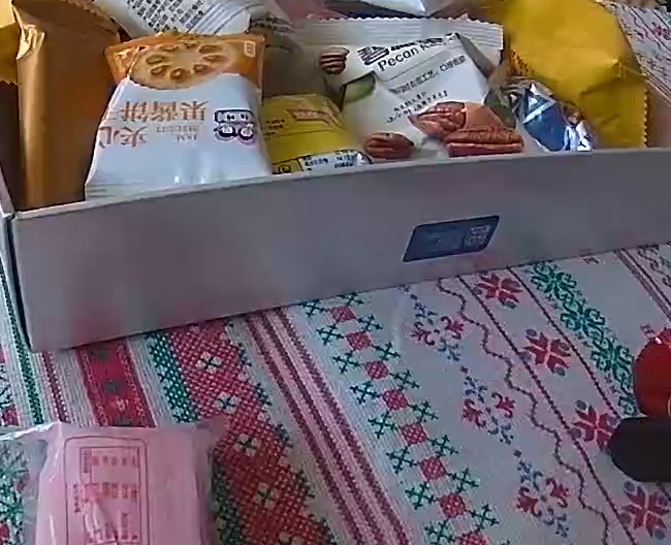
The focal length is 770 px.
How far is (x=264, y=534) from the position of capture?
0.555ft

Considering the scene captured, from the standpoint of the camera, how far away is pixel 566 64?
0.266 m

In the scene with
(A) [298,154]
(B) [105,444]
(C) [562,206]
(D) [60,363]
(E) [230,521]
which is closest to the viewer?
(B) [105,444]

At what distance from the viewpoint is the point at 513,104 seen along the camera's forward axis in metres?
0.265

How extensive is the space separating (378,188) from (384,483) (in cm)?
7.6

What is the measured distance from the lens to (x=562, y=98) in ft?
0.890

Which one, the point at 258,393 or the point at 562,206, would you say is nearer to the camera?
the point at 258,393

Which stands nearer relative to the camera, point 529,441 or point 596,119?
point 529,441

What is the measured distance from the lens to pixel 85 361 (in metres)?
0.197

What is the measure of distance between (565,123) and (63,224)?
183 mm

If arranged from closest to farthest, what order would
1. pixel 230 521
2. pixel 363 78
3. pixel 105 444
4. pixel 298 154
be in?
pixel 105 444 < pixel 230 521 < pixel 298 154 < pixel 363 78

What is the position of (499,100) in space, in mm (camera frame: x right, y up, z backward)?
(57, 59, -254)

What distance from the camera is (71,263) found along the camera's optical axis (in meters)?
0.176

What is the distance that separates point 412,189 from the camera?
0.210 m

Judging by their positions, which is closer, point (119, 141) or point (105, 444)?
point (105, 444)

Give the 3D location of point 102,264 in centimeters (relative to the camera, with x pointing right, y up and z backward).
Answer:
(-5.6, 0.2, -18.0)

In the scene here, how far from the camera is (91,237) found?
0.571ft

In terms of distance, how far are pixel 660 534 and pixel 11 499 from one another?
0.169 meters

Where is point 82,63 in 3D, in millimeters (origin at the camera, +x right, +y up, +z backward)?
(-73, 65, -218)

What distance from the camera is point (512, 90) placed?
0.266 metres

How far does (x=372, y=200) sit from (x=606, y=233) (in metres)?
0.109

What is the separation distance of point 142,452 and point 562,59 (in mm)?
209
